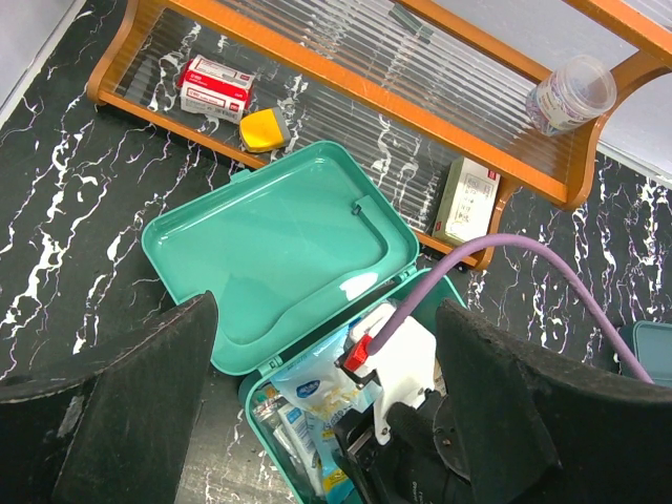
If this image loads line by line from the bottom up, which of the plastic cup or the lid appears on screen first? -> the lid
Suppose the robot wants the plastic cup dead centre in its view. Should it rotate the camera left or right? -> right
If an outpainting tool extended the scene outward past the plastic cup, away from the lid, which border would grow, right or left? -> right
